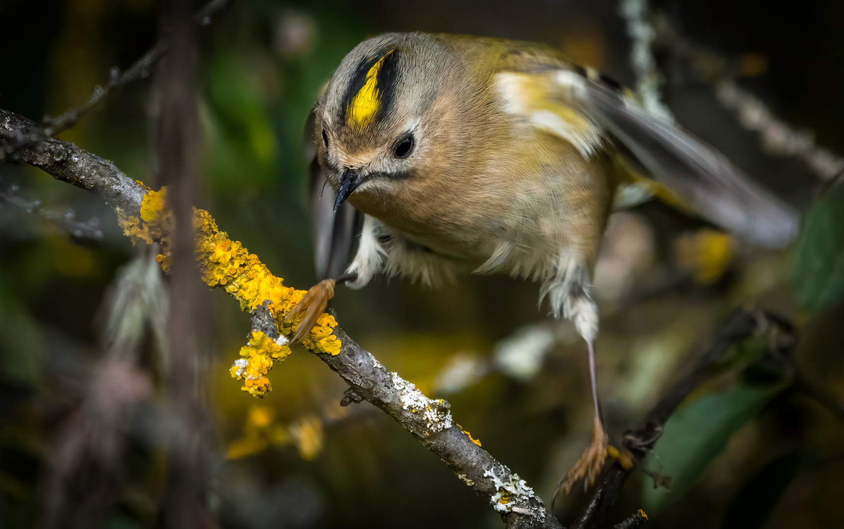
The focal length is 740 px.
A string stretched from the bird near (500, 176) to the blurred green leaf near (702, 437) would measure 3.9 cm.
